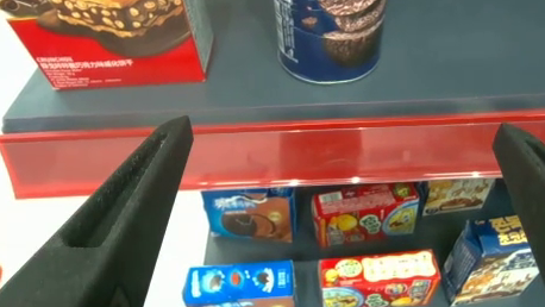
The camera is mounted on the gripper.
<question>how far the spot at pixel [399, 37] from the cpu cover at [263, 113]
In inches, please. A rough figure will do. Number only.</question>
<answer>No cpu cover visible.</answer>
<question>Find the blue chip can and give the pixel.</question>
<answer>[327, 2]</answer>
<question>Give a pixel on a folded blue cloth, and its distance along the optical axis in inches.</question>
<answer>Not found.</answer>
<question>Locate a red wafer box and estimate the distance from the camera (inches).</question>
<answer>[98, 8], 8 inches</answer>
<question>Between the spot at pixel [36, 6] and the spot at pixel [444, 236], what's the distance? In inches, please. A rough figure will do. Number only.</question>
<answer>21</answer>
